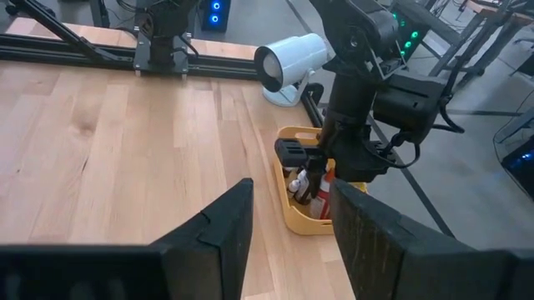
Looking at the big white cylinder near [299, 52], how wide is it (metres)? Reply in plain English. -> From the image, the width of the big white cylinder near [299, 52] is estimated at 0.095 m.
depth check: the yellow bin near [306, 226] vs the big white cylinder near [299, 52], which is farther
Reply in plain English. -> When the yellow bin near [306, 226] and the big white cylinder near [299, 52] are compared by camera distance, the farther is the big white cylinder.
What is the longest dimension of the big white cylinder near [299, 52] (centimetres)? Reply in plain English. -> In real life, the big white cylinder near [299, 52] is about 17.5 cm long.
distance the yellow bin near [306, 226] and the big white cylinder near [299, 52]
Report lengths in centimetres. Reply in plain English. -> From the yellow bin near [306, 226] to the big white cylinder near [299, 52] it is 38.9 cm.
